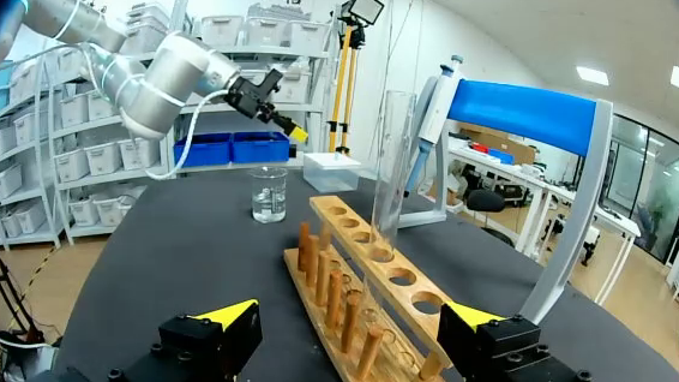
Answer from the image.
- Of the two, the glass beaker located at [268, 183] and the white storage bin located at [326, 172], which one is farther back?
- the white storage bin
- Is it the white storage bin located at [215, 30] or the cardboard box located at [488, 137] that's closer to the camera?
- the white storage bin
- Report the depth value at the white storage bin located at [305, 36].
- 147.6 cm
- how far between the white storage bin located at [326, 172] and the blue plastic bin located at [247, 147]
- 126.9 cm
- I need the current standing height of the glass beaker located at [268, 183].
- 8.0 cm
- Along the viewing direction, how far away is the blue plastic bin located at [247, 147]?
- 158.3 cm
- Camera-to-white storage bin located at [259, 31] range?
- 133.8 cm
